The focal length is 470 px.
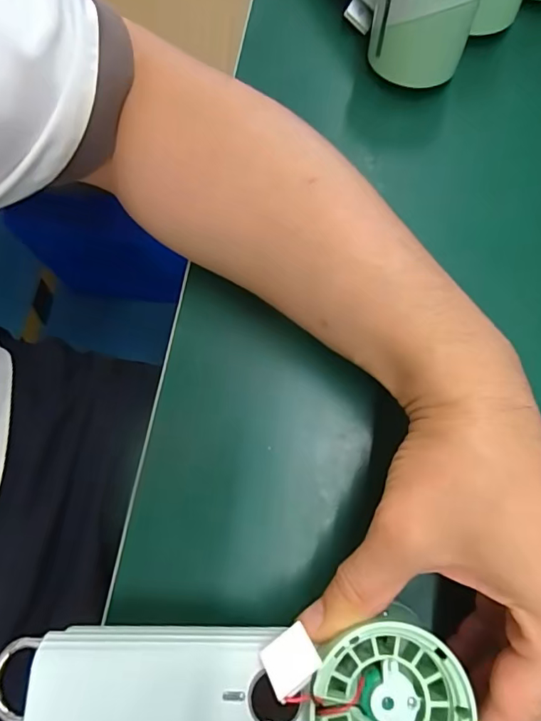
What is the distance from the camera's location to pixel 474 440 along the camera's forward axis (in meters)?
0.178

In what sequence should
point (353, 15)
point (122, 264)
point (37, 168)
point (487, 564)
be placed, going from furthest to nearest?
point (122, 264)
point (353, 15)
point (37, 168)
point (487, 564)

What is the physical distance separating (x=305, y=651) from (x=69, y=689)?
0.322 ft

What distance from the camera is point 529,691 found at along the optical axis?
166mm

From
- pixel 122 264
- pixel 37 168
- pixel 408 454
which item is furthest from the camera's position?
pixel 122 264

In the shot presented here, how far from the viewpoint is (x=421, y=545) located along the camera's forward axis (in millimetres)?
177

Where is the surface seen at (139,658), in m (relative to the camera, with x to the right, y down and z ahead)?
(-0.054, 0.123, 0.203)

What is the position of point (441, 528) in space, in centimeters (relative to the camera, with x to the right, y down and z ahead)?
(6.4, 6.2, 17.4)

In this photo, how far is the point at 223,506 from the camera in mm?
261

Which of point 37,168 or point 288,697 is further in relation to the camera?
point 37,168

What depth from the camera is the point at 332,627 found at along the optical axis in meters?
0.193

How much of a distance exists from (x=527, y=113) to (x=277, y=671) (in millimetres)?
378

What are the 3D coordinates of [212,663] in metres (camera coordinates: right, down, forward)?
(-0.023, 0.125, 0.201)

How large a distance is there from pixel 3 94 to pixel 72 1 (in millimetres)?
56

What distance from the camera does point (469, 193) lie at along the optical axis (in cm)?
34.8

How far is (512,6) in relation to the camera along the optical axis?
1.046ft

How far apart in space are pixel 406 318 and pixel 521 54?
0.272 m

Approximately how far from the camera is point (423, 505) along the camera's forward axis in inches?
6.99

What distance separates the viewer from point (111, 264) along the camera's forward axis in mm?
966

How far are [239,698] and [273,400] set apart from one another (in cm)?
13.6

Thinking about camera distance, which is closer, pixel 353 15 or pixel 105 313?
pixel 353 15

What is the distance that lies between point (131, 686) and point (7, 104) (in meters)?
0.248

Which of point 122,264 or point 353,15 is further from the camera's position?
point 122,264
